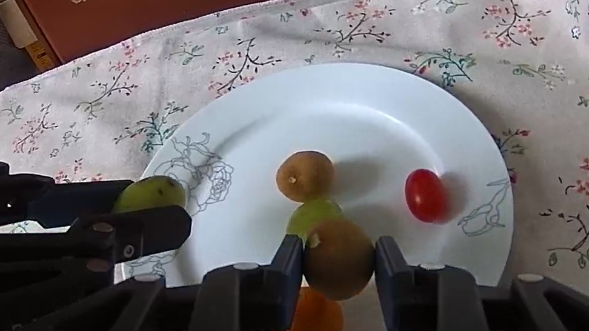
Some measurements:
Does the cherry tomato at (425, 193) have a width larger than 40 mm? No
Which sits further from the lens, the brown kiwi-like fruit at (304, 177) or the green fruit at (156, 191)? The brown kiwi-like fruit
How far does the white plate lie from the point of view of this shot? Roughly 262 mm
